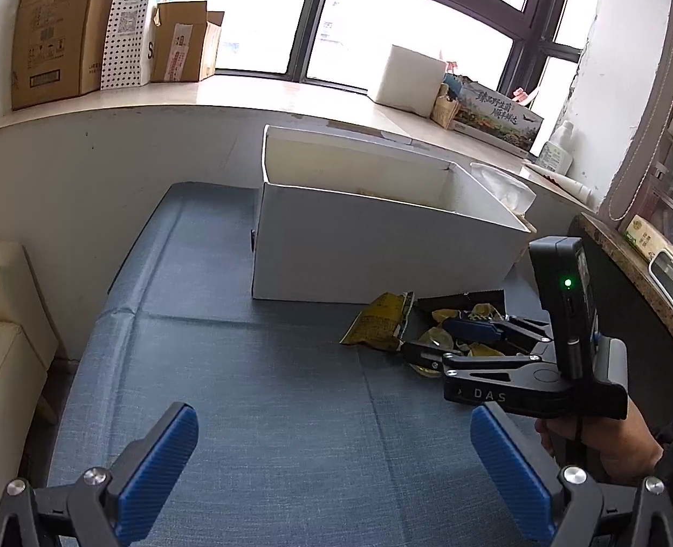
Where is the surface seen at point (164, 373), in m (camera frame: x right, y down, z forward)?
(-0.136, 0.075, 0.227)

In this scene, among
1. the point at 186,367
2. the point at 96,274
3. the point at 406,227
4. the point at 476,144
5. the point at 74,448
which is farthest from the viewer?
the point at 476,144

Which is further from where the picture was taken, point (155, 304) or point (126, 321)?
point (155, 304)

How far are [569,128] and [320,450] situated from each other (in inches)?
38.63

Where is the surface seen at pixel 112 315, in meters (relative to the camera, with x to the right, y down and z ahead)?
(-0.207, 0.033, 0.254)

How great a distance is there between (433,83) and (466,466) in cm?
89.0

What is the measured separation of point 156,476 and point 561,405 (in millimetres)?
202

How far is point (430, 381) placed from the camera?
0.28 meters

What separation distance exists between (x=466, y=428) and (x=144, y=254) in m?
0.38

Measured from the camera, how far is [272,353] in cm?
27.1

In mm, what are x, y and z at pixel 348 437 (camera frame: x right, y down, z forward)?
(9, 121, 223)

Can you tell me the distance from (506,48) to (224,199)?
1137 mm

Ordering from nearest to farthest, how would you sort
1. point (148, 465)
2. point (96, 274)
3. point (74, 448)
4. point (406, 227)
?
point (148, 465)
point (74, 448)
point (406, 227)
point (96, 274)

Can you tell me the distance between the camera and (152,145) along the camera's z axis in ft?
1.46

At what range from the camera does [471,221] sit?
30.1 cm

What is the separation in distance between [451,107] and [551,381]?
2.541ft

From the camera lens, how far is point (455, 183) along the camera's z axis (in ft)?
1.55

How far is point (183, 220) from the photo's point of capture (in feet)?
1.31

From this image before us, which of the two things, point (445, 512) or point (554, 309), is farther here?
point (445, 512)

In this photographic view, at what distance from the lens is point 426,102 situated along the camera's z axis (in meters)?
0.81

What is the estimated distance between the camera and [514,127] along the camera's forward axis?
0.80 m

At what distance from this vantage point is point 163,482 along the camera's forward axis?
2.83 inches

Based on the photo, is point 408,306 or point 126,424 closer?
point 126,424
